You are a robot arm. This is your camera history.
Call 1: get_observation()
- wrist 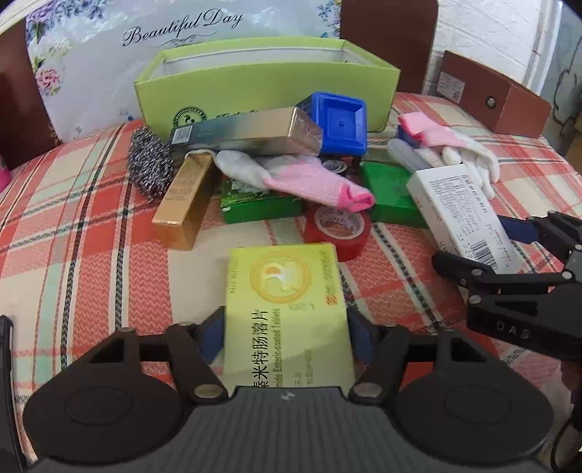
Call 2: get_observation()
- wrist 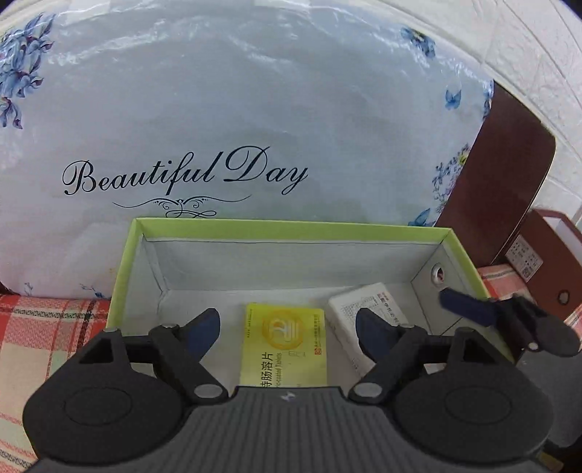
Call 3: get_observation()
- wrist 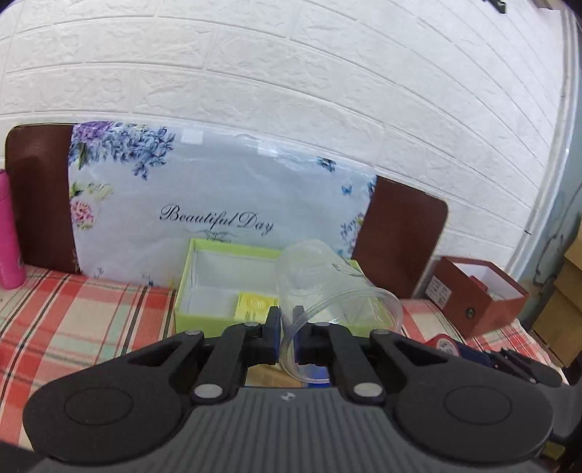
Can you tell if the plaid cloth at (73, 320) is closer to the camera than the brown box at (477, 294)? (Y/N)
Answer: Y
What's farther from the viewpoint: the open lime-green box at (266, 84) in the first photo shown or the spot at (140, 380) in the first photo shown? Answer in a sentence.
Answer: The open lime-green box at (266, 84) in the first photo shown is the farther one.
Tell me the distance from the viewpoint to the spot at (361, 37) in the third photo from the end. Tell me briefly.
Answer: Approximately 33.9 cm.
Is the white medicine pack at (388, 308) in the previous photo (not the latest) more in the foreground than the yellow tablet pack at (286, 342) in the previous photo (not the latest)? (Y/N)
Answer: N
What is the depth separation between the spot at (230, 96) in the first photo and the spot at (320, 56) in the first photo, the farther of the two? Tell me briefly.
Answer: Estimated 11.0 cm.
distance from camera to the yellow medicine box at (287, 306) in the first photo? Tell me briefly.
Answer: 13.7 cm.
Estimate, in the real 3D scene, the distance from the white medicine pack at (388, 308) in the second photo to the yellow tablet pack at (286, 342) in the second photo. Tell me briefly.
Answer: Around 10.6 cm.
